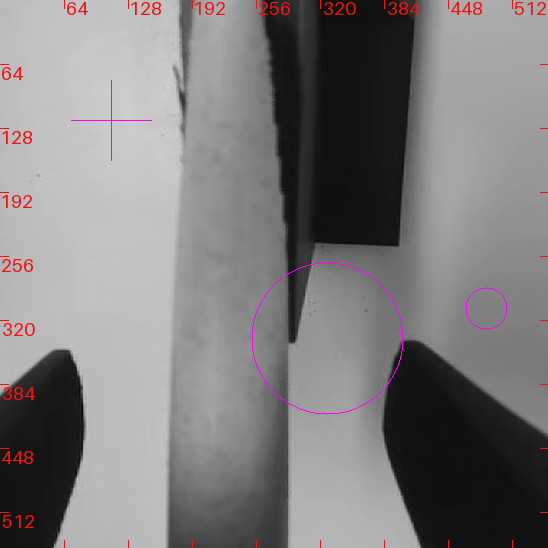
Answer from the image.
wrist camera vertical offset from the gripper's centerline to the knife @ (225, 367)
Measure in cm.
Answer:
up 2.5 centimeters
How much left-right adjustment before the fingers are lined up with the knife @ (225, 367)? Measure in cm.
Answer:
left 0.2 centimeters
